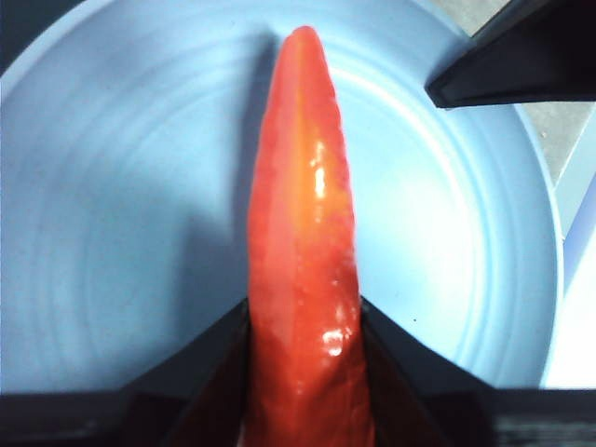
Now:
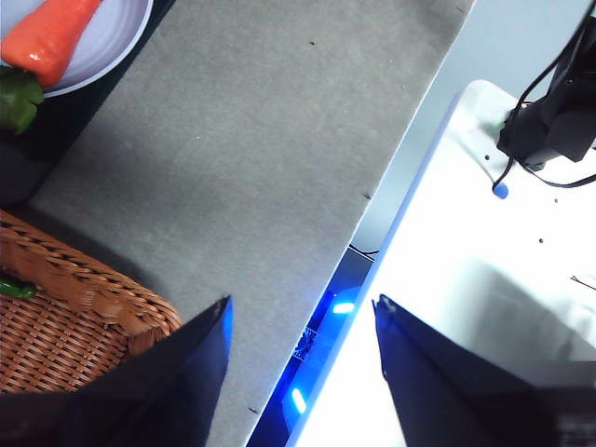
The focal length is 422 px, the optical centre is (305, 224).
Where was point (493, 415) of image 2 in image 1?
on the gripper
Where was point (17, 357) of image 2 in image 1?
out of view
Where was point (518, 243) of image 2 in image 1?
out of view
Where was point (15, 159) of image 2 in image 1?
out of view
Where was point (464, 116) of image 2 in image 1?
out of view
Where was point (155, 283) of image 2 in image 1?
out of view
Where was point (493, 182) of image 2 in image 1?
out of view
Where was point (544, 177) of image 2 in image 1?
out of view
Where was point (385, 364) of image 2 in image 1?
on the gripper
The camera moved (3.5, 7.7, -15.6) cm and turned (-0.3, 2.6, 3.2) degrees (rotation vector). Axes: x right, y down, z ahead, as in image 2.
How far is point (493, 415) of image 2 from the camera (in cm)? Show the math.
Same point in image 1: it moves with the camera, so can't triangulate
Estimated depth ~ 6.8 cm
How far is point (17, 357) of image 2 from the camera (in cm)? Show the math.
Same point in image 1: out of view, so can't triangulate
Estimated depth ~ 31.7 cm
